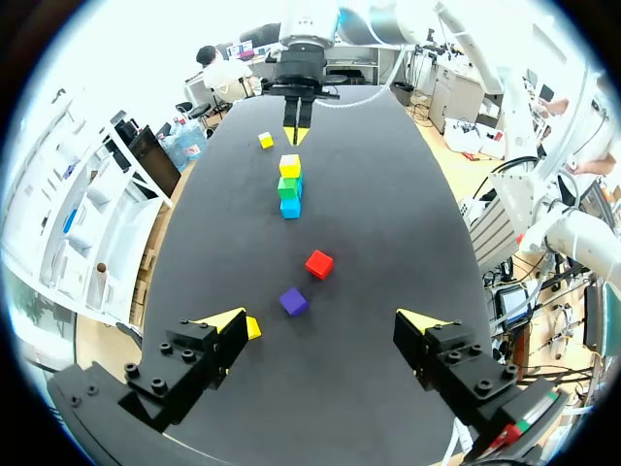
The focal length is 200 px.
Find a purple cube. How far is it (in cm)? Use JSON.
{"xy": [294, 303], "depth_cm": 27.7}
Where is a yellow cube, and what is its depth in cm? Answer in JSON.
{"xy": [289, 165], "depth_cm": 32.9}
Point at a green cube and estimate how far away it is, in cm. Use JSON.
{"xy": [287, 184], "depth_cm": 34.4}
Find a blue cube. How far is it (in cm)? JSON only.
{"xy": [289, 206], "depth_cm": 35.9}
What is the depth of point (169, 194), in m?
1.553
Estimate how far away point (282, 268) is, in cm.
33.7
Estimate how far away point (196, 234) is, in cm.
38.8
